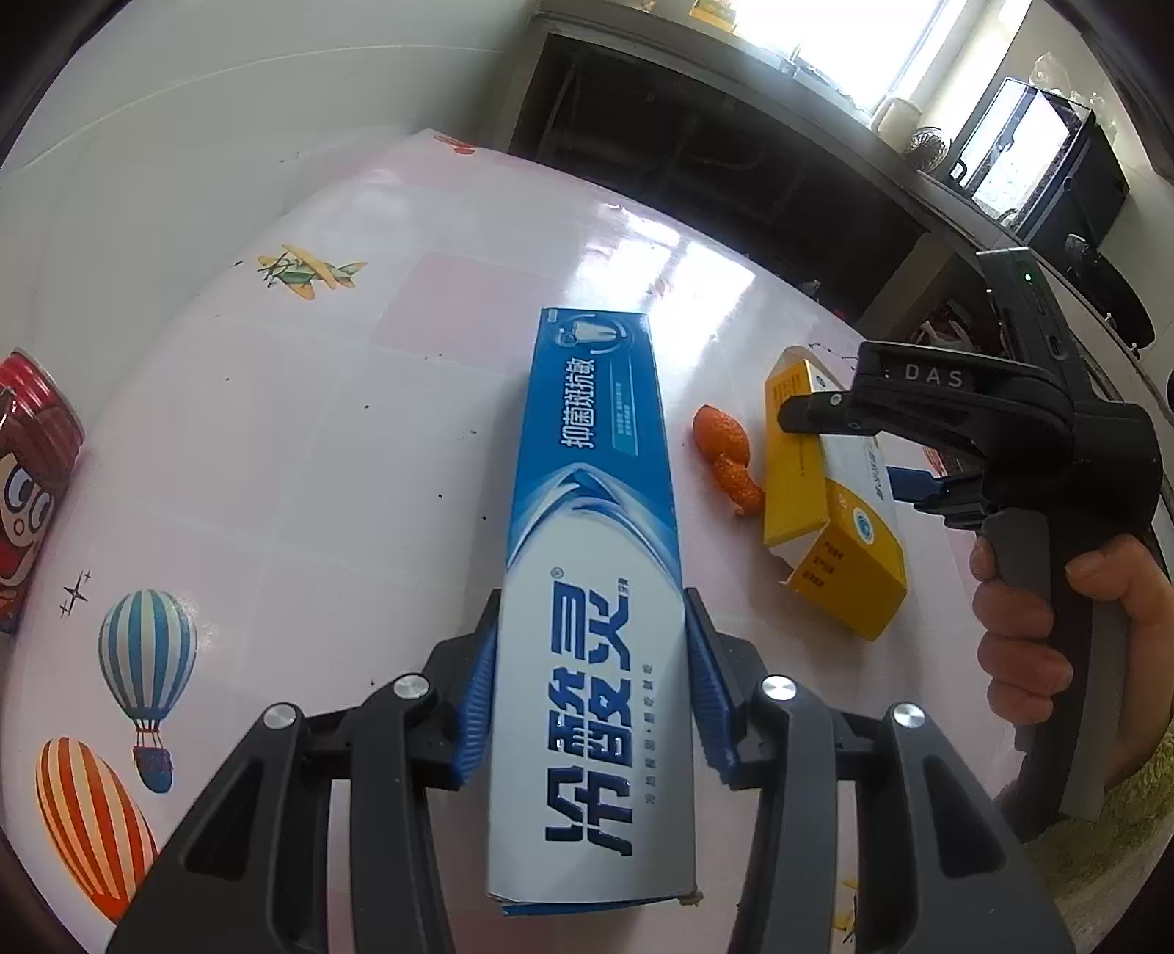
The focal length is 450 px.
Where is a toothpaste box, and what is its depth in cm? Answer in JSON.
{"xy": [593, 730], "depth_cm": 9.0}
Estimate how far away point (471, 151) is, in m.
0.349
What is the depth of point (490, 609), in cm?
11.3
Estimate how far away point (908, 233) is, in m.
0.765
